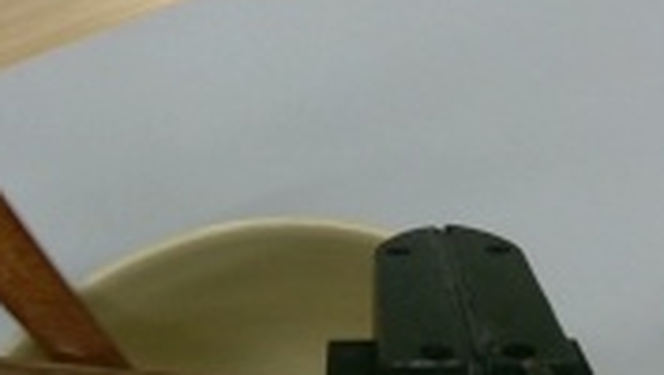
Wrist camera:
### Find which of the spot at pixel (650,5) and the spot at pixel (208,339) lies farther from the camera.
spot at pixel (650,5)

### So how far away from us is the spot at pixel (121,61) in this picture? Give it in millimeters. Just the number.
272

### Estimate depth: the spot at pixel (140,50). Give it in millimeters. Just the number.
274

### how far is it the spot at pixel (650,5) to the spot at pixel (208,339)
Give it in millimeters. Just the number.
176

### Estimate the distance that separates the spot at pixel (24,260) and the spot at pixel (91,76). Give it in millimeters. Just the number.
138

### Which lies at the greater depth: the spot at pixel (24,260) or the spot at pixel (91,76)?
spot at pixel (91,76)

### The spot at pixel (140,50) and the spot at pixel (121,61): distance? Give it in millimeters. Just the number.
7

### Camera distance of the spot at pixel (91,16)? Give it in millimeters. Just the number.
310

